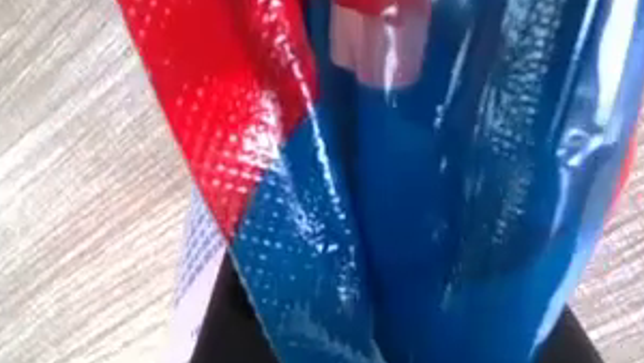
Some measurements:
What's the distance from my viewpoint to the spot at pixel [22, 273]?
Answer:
0.240 m
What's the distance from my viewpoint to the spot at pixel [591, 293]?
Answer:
0.178 m
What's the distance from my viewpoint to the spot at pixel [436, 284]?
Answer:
0.064 m
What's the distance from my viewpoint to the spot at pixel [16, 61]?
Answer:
0.210 m
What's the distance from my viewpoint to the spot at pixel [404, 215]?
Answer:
0.064 m
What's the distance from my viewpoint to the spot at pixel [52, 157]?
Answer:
0.219 m
